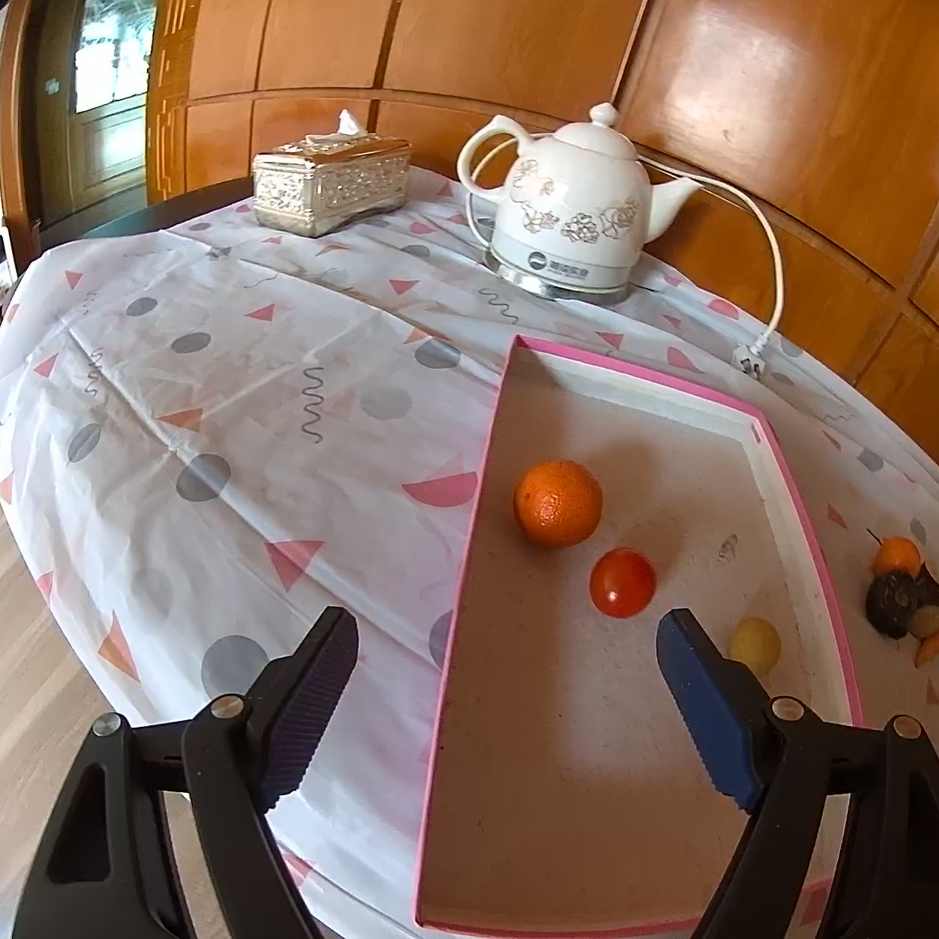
Should the robot plan a narrower path for the red tomato at (622, 582) than for the silver tissue box at (330, 182)?

yes

If the white kettle is dragged toward the small yellow fruit at (755, 643), which side of the white kettle leads, left or right?

right

If this photo were printed on thin paper and held up to a light, would the white kettle look to the right or left of the small yellow fruit at (755, 643) when seen from the back?

right

Claim one says the silver tissue box at (330, 182) is the smaller object; claim two says the red tomato at (622, 582) is the smaller object. Which is right, claim one or claim two?

claim two

